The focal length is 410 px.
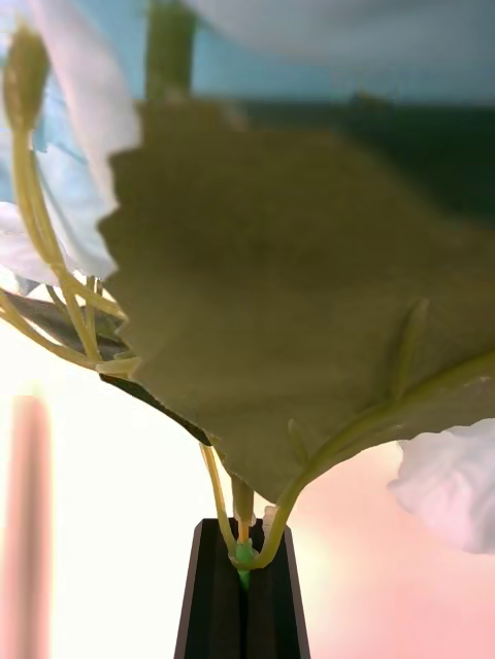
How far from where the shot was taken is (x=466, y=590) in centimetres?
25.8

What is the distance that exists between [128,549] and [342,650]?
0.499ft

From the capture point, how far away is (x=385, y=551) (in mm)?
265

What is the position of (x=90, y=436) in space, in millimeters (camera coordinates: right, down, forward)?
(-110, 76, 287)

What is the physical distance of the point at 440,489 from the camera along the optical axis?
0.271 m

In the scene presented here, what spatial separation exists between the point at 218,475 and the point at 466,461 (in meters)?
0.170

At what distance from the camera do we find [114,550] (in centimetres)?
27.0

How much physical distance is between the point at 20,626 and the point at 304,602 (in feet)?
0.612

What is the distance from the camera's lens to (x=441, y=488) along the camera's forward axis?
0.891 ft

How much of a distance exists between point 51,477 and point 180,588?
0.117 meters

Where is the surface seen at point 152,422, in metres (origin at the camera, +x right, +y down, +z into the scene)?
(-0.066, 0.066, 0.288)

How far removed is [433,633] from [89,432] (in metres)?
0.262

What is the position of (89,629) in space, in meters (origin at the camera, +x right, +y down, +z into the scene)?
(-0.102, 0.196, 0.260)

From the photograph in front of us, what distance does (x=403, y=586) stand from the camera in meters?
0.260

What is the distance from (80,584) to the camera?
266 millimetres

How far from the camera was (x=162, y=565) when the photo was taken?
0.876 ft

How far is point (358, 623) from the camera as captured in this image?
256 mm

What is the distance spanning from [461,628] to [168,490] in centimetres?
20.7
